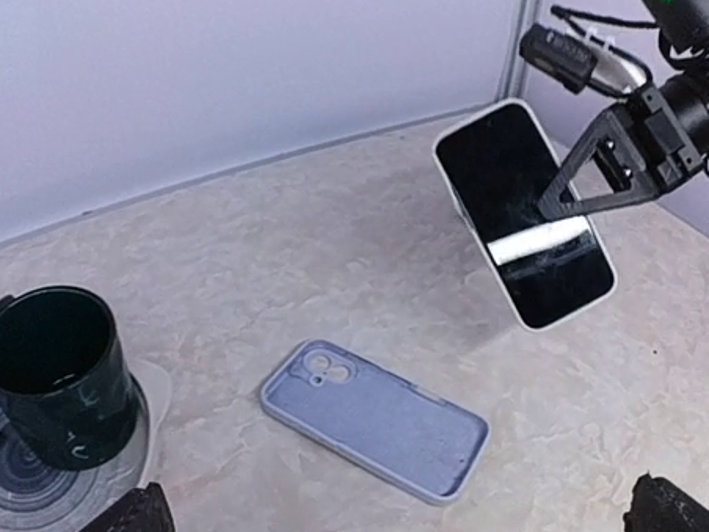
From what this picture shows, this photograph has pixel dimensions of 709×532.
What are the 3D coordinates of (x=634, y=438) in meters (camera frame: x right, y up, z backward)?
(0.206, -0.130, -0.362)

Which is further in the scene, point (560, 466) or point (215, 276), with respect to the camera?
point (215, 276)

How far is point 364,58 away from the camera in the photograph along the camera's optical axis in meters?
0.66

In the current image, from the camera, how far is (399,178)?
62.3 cm

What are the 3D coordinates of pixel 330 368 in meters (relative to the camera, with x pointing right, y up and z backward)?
(-0.018, -0.075, -0.405)

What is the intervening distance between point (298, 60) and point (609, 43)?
15.00 inches

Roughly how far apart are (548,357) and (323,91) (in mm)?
415

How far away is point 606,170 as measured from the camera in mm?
325

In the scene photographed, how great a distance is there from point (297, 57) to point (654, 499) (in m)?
0.61

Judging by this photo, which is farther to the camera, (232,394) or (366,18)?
(366,18)

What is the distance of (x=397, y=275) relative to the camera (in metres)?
0.49

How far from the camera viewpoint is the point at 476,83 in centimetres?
79.9

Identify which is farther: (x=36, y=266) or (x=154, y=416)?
(x=36, y=266)

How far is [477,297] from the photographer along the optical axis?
1.558 ft

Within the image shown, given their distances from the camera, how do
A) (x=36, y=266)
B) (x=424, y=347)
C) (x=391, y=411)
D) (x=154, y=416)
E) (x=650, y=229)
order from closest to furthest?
(x=154, y=416), (x=391, y=411), (x=424, y=347), (x=36, y=266), (x=650, y=229)

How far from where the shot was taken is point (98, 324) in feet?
1.04

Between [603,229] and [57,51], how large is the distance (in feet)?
1.95

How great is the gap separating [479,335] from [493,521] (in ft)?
0.54

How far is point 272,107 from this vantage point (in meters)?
0.63

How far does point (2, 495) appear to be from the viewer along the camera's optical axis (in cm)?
28.7

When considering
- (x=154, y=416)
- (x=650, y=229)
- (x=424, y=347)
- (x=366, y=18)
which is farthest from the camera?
(x=366, y=18)

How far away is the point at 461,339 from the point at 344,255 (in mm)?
139

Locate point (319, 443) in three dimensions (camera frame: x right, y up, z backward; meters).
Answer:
(-0.024, -0.118, -0.356)
